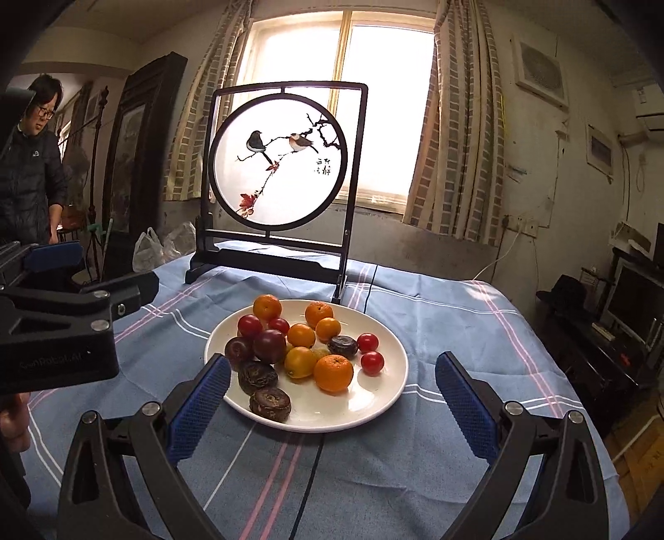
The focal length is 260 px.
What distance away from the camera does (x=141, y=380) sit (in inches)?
9.05

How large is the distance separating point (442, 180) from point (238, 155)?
744 millimetres

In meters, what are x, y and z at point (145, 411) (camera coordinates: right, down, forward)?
(-0.062, 0.042, 0.058)

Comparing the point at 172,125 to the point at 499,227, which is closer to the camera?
the point at 499,227

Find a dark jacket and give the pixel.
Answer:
[29,183]

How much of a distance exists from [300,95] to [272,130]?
9.5 centimetres

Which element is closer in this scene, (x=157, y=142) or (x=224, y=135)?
(x=224, y=135)

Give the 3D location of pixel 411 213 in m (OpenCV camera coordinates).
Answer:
(0.314, -0.280, 0.979)

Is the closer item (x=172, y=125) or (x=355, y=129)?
(x=355, y=129)

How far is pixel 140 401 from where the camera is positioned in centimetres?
20.3

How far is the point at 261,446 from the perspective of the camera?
0.20 m

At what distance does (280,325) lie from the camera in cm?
35.3

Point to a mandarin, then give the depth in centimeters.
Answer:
(267, 308), 36.3 centimeters

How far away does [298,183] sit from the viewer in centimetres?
48.5

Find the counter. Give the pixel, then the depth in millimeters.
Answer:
[436, 332], 435 millimeters

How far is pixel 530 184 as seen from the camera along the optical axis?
2.953 ft

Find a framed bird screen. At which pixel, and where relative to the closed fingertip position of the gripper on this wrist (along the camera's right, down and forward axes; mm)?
[282,166], offset (-105, -272, 345)

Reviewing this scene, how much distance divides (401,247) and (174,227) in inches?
54.83

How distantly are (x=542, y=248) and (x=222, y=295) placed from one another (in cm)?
137.9

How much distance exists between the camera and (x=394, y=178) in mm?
1107

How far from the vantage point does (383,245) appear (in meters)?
1.18
